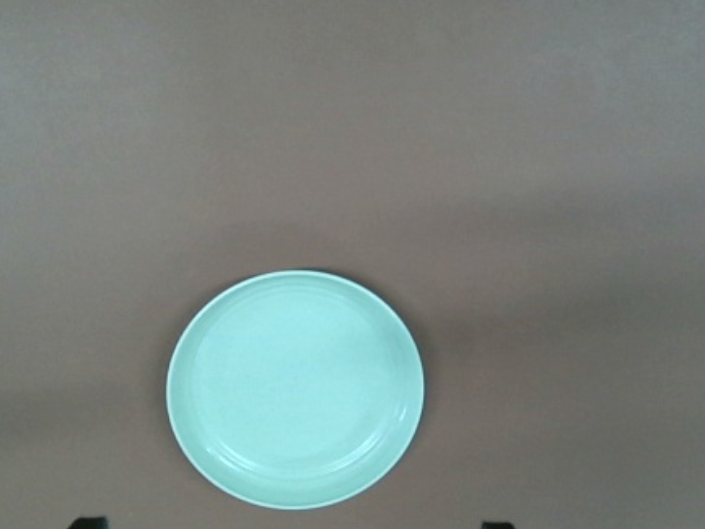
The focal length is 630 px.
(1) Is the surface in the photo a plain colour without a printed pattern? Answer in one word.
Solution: Yes
(2) How far back from the lens is the spot at [85, 220]? Answer in a sentence.
Solution: It's about 18.2 in away.
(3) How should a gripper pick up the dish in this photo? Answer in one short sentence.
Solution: Grip it gently by the rim and keep it level while lifting.
(4) How far away from the viewer does the spot at [349, 459] sit? Tell me briefly.
Solution: Around 20.1 in.
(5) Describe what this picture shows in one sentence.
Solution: A round, pale mint-green plate sits on a plain brownish-grey surface, with two small dark tips just visible at the bottom edge.
(6) How far off is the green plate @ [295, 389] from the spot at [419, 103]? Tell me briefly.
Solution: roughly 9.4 in
(7) How far is the green plate @ [295, 389] from me, looking through this camera? Answer in a sentence.
Solution: That's 19.7 in.
